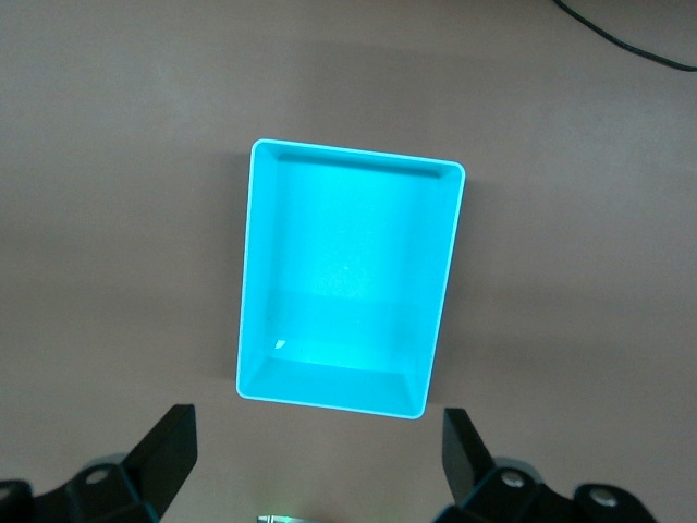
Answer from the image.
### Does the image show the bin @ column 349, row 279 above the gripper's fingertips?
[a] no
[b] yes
b

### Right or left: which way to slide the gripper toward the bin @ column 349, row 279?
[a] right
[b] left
a

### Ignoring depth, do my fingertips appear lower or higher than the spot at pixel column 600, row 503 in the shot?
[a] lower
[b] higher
b

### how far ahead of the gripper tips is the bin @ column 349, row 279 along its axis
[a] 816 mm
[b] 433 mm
b

